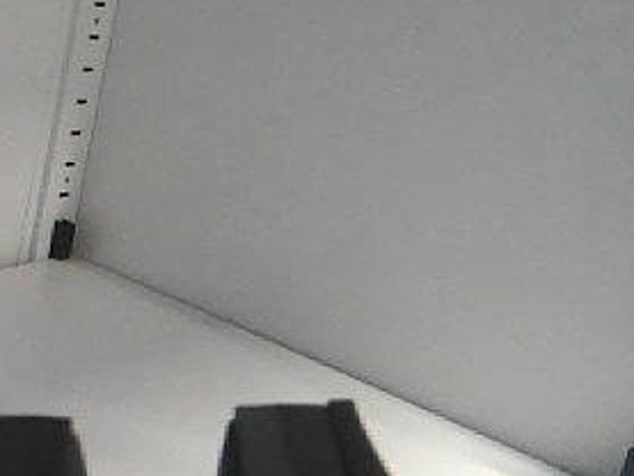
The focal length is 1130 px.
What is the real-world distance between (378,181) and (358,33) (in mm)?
80

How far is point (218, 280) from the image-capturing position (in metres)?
0.663

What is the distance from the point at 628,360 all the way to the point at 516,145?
0.376ft

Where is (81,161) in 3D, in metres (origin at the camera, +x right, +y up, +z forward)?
(-0.145, 0.047, 0.682)

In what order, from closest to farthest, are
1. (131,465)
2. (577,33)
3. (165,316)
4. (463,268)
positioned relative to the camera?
(131,465) → (577,33) → (463,268) → (165,316)

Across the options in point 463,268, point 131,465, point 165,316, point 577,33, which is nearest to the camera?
point 131,465

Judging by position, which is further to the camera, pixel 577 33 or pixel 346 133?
pixel 346 133

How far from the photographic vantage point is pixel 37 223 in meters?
0.675

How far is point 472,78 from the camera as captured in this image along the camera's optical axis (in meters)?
0.583

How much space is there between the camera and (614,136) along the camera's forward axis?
55.7 centimetres

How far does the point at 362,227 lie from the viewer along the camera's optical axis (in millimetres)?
621

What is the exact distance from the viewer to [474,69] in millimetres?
581

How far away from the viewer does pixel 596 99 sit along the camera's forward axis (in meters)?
0.558

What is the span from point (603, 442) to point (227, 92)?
0.877 ft

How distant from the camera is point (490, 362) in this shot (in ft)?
1.975

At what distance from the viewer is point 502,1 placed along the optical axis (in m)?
0.570

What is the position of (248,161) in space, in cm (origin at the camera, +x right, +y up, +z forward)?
(-3.9, 4.4, 64.4)

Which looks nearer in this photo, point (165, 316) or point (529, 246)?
point (529, 246)

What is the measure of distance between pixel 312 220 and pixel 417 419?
120mm

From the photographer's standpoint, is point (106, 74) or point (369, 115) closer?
point (369, 115)

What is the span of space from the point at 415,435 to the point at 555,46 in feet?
0.665

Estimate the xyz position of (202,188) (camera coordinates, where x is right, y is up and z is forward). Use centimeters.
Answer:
(-6.7, 2.9, 65.9)

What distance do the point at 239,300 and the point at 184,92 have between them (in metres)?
0.126
